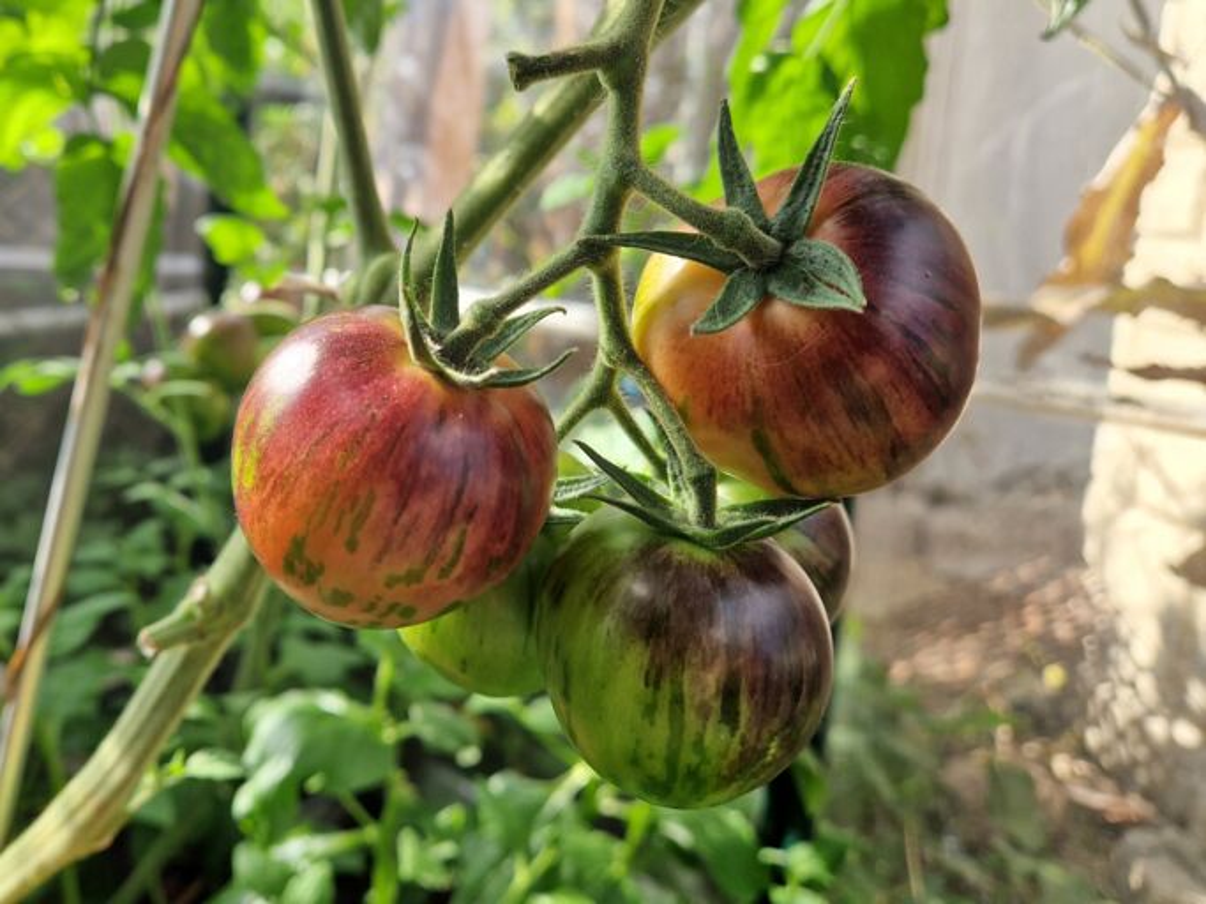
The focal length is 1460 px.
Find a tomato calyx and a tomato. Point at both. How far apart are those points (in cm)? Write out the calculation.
Tomato calyx: pixel (790, 223), depth ≈ 22.7 cm
Tomato: pixel (827, 359), depth ≈ 22.8 cm
Offset across the image ≈ 2.2 cm
Depth offset = 22.8 − 22.7 = 0.1 cm
Total distance = √(offset across the image² + depth offset²) = √(2.2² + 0.1²) = 2.2 cm
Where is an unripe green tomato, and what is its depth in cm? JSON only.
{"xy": [491, 632], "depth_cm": 28.6}
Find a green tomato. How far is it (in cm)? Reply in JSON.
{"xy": [680, 661], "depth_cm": 24.9}
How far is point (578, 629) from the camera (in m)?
0.258
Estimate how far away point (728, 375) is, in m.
0.235
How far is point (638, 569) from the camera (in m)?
0.252
